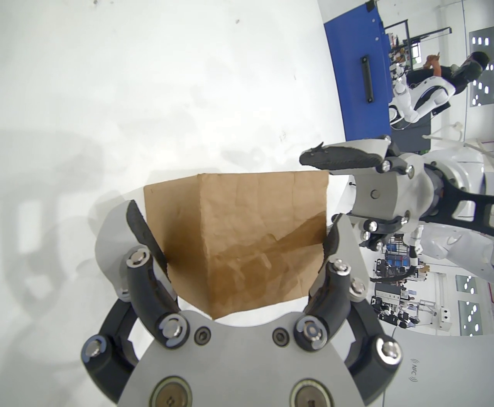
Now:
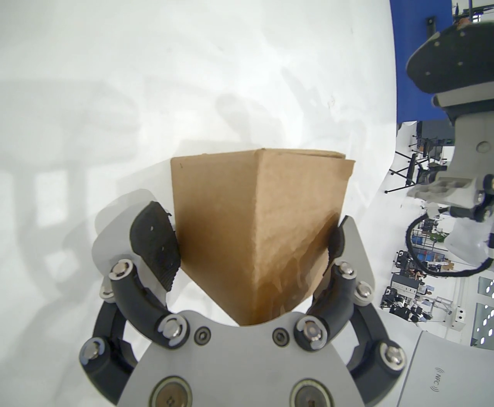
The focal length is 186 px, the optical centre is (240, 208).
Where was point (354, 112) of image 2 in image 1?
[305, 140]
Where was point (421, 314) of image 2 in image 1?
[408, 319]
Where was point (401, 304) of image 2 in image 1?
[388, 312]
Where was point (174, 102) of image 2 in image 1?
[144, 142]
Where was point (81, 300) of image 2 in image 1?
[61, 320]
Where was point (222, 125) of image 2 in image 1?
[186, 158]
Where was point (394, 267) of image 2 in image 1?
[375, 275]
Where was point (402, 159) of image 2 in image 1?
hidden
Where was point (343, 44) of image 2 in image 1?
[288, 86]
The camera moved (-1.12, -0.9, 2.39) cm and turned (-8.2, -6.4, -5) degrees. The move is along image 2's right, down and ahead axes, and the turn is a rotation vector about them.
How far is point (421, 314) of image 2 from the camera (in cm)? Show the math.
Match in image 1: (408, 319)
Lens distortion: too large to triangulate
Depth by eye ≈ 505.2 cm
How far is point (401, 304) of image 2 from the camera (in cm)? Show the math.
Match in image 1: (388, 312)
Lens distortion: too large to triangulate
Depth by eye ≈ 515.0 cm
